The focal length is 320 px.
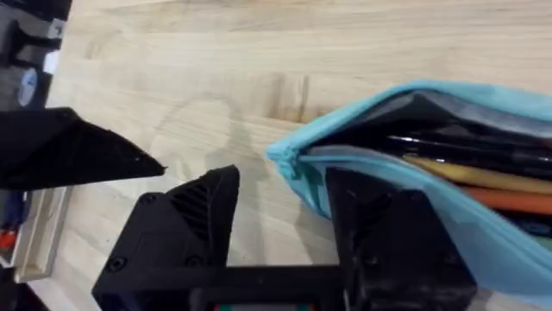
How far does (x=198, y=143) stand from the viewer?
367 mm

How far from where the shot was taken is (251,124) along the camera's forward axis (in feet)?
1.075

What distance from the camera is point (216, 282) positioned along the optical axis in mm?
100

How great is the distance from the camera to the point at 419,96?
0.175 metres

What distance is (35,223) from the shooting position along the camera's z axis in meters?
0.508

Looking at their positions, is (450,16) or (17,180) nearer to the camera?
(17,180)

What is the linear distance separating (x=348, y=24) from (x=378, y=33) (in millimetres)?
31

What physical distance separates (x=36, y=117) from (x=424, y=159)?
240 mm

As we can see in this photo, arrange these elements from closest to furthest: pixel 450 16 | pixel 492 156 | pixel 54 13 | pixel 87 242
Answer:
pixel 492 156 → pixel 450 16 → pixel 87 242 → pixel 54 13

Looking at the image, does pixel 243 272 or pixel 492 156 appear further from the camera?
pixel 492 156

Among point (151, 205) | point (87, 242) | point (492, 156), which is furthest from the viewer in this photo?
point (87, 242)

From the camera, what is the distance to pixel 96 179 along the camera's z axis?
0.652 ft

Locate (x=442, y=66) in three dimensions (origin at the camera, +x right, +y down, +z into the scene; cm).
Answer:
(12.1, -6.3, 23.5)

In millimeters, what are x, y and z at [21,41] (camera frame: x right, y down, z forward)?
(-1276, -543, 1554)

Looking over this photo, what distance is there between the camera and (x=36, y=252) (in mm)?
520

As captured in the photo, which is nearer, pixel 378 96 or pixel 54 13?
pixel 378 96

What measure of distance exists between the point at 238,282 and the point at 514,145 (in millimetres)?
161

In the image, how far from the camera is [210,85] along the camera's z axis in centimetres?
37.1

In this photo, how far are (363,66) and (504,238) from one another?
16.4cm

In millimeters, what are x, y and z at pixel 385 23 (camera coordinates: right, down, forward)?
(89, -107, 264)

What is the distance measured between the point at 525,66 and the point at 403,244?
174 millimetres

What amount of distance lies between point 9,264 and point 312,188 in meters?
0.578

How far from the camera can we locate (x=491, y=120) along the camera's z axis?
5.58 inches
